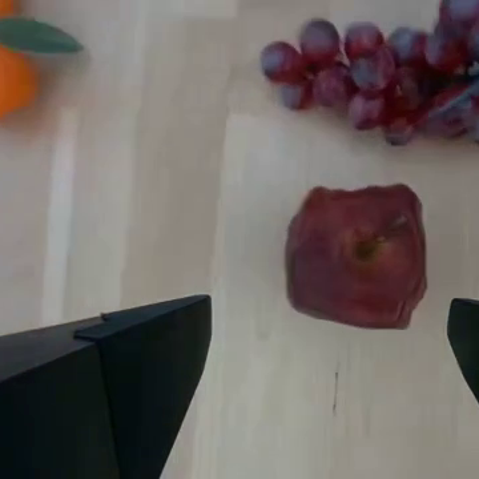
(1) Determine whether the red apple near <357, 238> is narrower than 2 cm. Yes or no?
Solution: No.
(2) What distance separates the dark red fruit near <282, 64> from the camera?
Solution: ~19.4 cm.
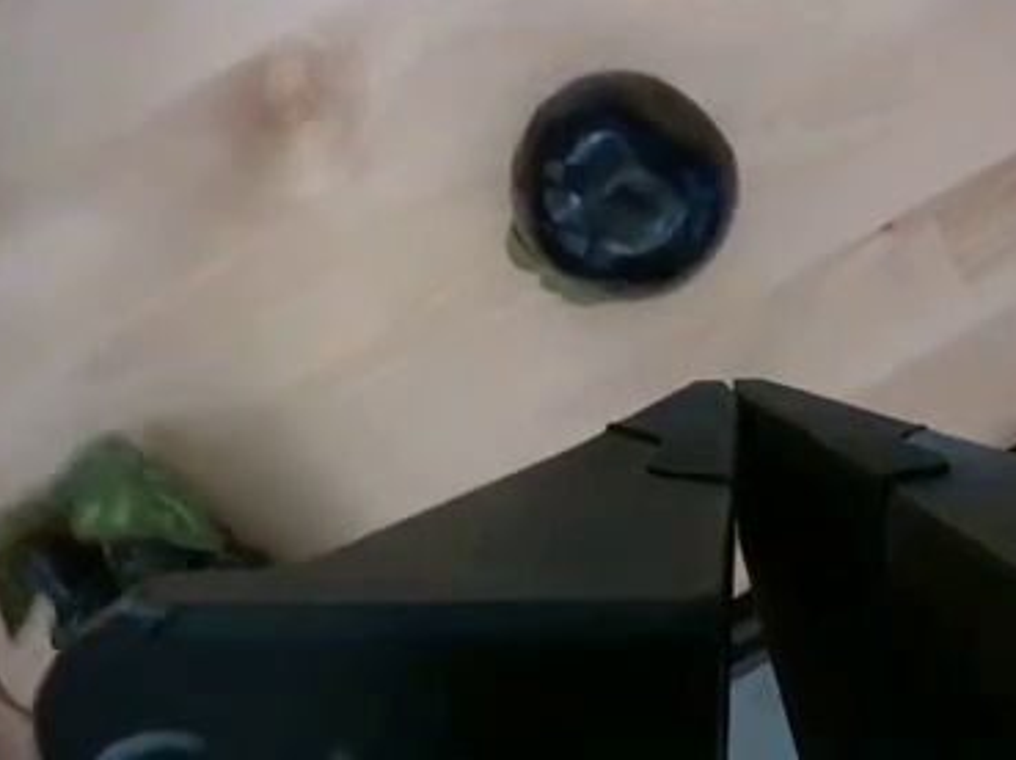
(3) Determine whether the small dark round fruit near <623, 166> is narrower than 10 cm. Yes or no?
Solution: Yes.
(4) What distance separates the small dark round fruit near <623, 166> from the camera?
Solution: ~22.5 cm.
